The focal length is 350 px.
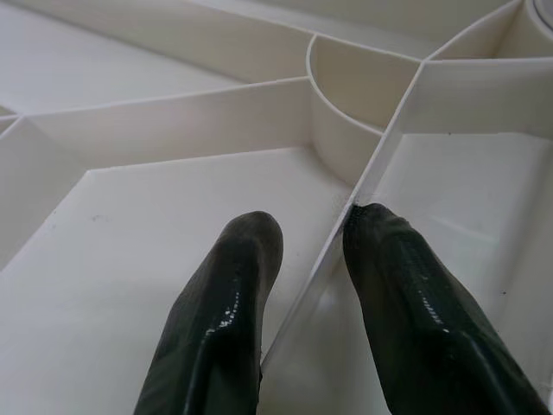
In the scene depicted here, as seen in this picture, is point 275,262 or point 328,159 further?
point 328,159

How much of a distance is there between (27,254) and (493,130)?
0.628 feet

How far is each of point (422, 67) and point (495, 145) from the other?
40 mm

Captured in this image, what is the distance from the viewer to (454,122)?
12.3 cm

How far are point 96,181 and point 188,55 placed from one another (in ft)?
0.27

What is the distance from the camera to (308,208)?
0.13m

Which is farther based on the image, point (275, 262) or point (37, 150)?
point (37, 150)

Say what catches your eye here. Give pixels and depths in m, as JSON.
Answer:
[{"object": "curved socket wall", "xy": [333, 121], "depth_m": 0.123}, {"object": "thin upright rib", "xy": [346, 251], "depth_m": 0.091}]

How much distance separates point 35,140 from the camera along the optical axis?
0.499ft

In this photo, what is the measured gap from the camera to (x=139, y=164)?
0.544ft

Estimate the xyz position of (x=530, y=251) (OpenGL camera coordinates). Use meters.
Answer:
(0.072, -0.012, -0.100)

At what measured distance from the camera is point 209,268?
67 mm

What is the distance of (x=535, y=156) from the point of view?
0.383 ft

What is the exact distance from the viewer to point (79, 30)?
21.6 cm

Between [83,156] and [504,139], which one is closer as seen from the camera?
[504,139]

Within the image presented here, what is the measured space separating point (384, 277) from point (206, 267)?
3.5 cm

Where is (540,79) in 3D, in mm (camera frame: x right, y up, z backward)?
(80, 39, -107)

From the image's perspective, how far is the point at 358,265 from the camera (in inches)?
3.29
